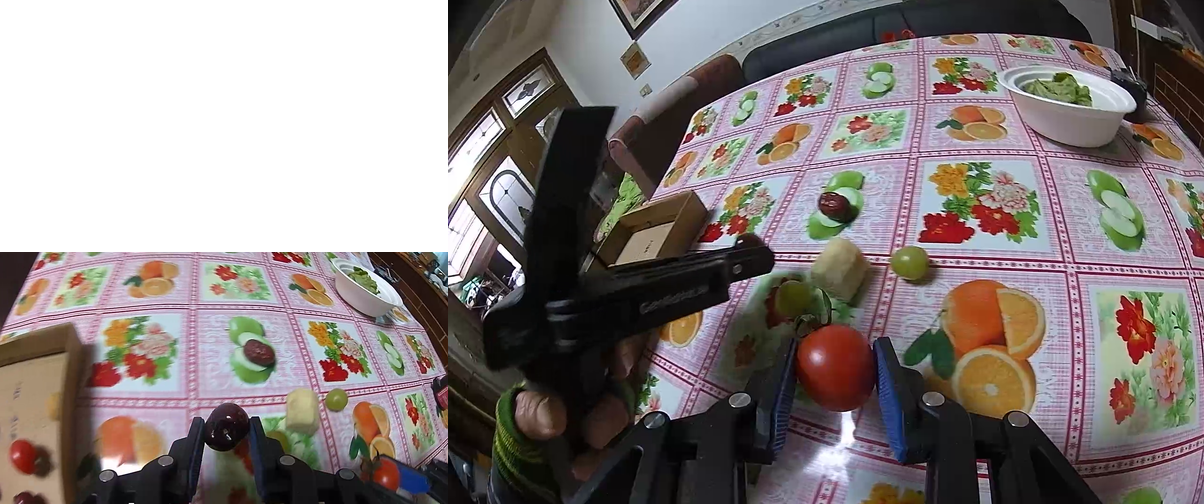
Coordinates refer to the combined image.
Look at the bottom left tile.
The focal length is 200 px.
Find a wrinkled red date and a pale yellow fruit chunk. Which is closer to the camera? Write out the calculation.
Wrinkled red date: pixel (259, 353), depth ≈ 18.6 cm
Pale yellow fruit chunk: pixel (302, 411), depth ≈ 14.6 cm
Depths: 14.6 < 18.6
Answer: pale yellow fruit chunk
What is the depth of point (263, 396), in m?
0.180
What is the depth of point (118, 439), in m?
0.141
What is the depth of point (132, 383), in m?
0.170
